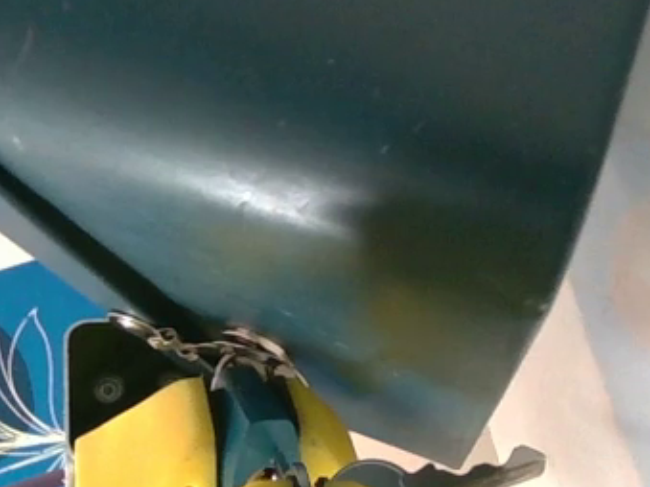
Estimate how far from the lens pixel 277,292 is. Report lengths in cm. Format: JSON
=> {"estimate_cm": 9.8}
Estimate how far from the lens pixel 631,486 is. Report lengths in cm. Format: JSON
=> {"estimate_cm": 29.8}
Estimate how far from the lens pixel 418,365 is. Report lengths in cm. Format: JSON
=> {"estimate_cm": 10.5}
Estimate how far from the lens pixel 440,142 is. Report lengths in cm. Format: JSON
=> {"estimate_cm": 6.8}
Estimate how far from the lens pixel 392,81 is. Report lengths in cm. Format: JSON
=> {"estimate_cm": 6.8}
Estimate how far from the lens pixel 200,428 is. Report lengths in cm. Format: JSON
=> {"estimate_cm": 12.4}
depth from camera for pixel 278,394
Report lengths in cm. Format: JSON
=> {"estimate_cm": 13.0}
